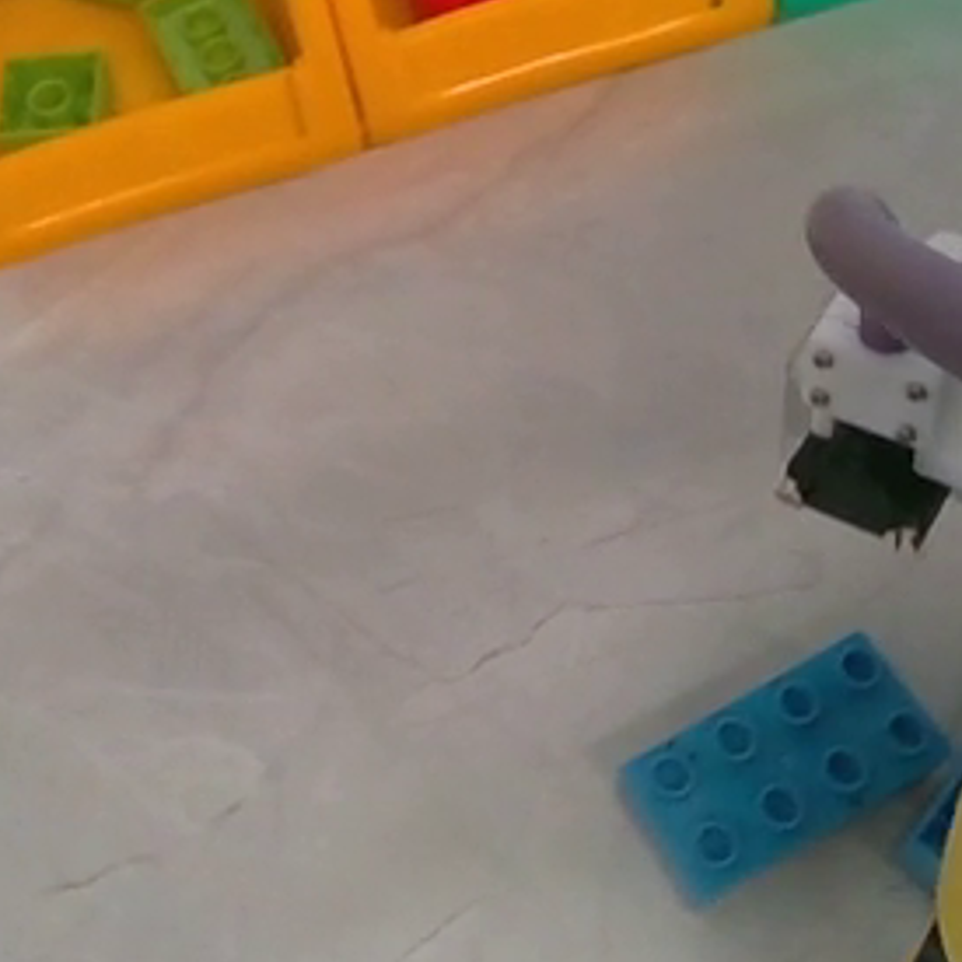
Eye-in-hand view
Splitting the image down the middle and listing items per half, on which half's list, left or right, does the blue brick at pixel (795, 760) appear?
right
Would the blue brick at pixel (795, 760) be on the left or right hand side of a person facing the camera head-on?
left
